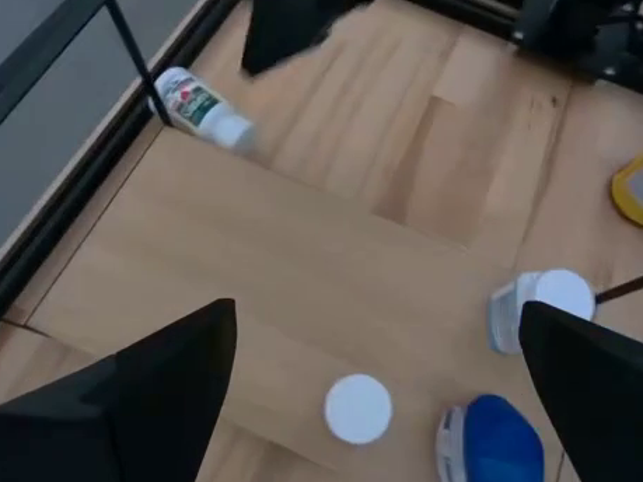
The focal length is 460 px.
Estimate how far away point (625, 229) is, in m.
0.453
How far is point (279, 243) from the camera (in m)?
0.372
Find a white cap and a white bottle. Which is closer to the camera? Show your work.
White cap: pixel (357, 401), depth ≈ 25.9 cm
White bottle: pixel (205, 115), depth ≈ 40.8 cm
Depths: 25.9 < 40.8
Closer: white cap
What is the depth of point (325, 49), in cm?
50.4
